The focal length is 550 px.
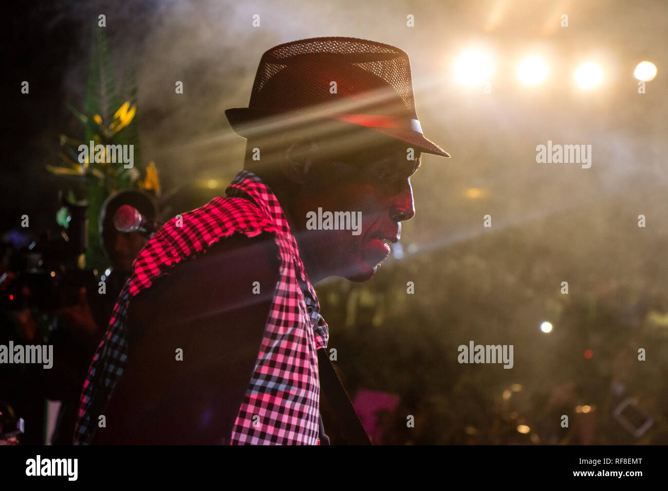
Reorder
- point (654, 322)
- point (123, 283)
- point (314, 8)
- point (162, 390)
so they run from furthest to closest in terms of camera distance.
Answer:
point (654, 322) > point (314, 8) > point (123, 283) > point (162, 390)

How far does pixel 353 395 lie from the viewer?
634 cm

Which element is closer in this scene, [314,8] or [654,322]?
[314,8]

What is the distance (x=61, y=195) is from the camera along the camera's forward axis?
12.3ft

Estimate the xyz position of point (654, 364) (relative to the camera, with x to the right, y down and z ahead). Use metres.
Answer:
(3.82, 1.42, 6.61)

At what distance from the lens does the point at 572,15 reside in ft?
17.8

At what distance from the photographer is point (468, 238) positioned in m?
8.57

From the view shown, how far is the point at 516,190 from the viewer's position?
8.38 m

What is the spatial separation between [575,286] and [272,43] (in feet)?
17.6

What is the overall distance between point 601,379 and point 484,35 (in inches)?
160

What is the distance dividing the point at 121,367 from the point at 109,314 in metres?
1.97

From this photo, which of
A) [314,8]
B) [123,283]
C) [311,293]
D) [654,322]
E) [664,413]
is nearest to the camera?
[311,293]

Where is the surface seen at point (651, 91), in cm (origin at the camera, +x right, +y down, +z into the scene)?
(372, -181, 651)

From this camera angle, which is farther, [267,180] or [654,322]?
[654,322]

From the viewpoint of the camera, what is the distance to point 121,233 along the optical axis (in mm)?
3359

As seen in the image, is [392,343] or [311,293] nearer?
[311,293]

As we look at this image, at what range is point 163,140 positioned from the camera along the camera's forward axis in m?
6.09

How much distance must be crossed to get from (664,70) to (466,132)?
99.9 inches

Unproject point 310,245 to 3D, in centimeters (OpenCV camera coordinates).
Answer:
(-7, 0, 156)

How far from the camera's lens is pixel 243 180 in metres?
1.46

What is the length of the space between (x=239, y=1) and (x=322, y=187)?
380cm

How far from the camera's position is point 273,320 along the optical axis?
118 centimetres

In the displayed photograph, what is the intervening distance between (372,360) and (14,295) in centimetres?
445
